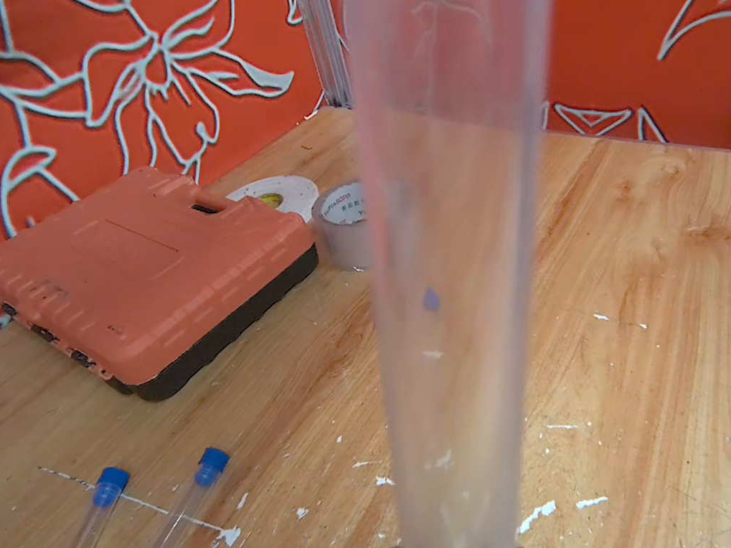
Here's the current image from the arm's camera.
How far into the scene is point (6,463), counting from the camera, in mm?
415 millimeters
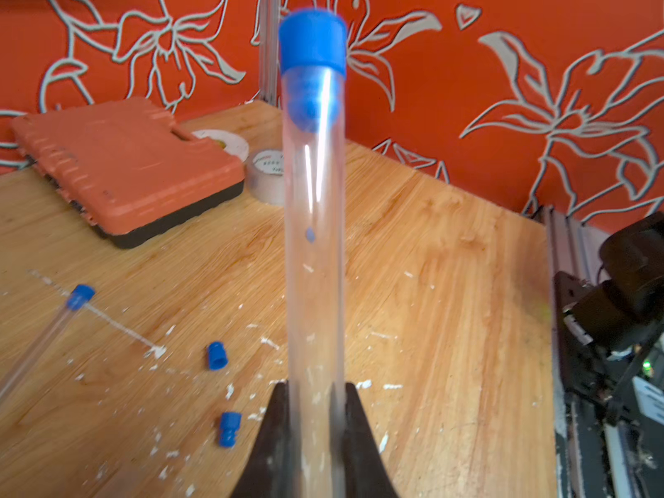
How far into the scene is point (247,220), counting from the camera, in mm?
398 millimeters
